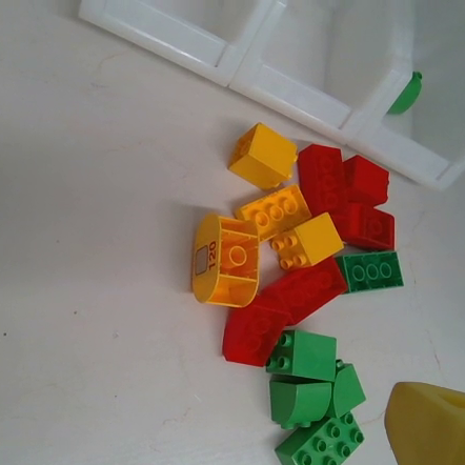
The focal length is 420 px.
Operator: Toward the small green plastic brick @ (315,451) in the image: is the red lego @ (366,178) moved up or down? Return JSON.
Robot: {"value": "down"}
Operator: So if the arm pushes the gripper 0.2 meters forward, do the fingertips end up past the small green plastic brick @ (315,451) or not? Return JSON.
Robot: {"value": true}
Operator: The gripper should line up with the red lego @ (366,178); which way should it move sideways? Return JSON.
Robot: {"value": "right"}
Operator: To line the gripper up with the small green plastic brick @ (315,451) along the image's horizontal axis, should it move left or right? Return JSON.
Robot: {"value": "right"}
